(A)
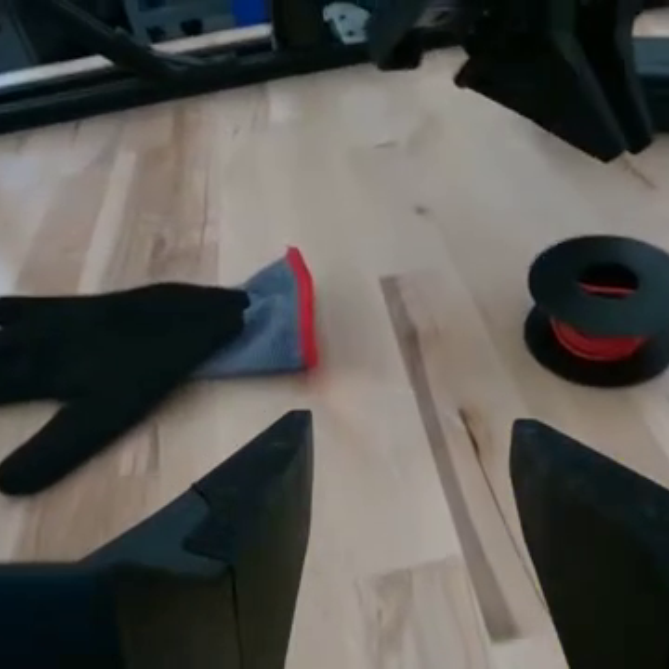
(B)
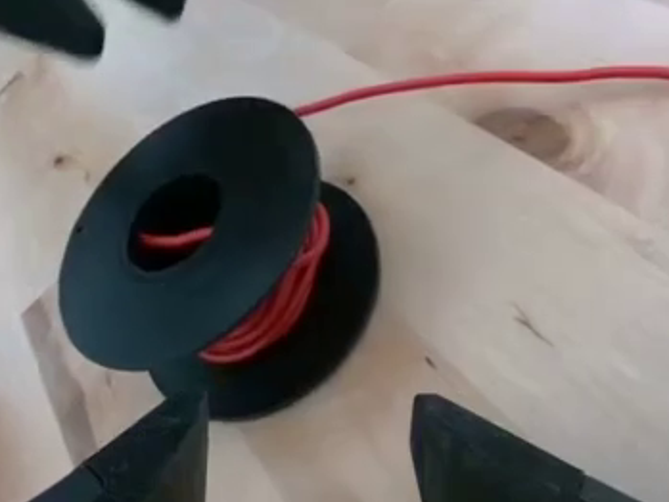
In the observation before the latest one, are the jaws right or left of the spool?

left

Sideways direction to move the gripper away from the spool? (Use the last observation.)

right

